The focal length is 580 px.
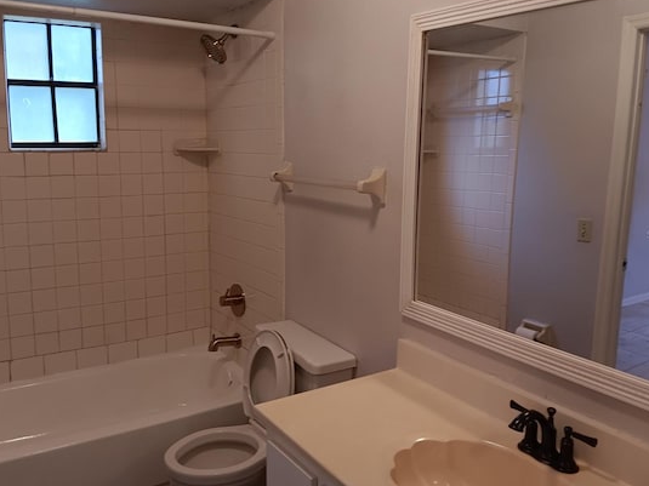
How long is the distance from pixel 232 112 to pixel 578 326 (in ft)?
6.89

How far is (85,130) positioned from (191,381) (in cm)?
150

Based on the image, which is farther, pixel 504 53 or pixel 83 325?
pixel 83 325

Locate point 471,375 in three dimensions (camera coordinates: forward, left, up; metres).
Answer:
(1.68, -0.42, -0.38)

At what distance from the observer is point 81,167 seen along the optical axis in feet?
9.80

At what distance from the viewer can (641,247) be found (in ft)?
4.33

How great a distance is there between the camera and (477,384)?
1.66m

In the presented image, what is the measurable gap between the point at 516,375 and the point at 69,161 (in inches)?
94.6

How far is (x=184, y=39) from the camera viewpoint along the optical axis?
3.18 m

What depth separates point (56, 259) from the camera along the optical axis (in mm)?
2992

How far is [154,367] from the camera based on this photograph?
322 cm

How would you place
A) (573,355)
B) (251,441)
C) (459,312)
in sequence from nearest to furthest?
(573,355)
(459,312)
(251,441)

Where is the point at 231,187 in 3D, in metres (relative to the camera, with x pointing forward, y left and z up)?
(3.09, 0.50, 0.30)

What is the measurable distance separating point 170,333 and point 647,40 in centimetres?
282

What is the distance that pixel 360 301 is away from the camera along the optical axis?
7.07ft

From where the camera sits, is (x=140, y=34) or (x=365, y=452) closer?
(x=365, y=452)

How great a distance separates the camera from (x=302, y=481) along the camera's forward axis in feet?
4.92

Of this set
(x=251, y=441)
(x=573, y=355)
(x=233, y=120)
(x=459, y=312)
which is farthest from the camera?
(x=233, y=120)

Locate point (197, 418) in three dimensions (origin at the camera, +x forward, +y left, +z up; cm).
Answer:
(263, 58, -79)

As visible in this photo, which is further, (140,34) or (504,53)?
(140,34)

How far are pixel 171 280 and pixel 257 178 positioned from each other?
0.93 meters

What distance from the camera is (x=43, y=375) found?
3028mm

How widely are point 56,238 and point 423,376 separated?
2.09 m
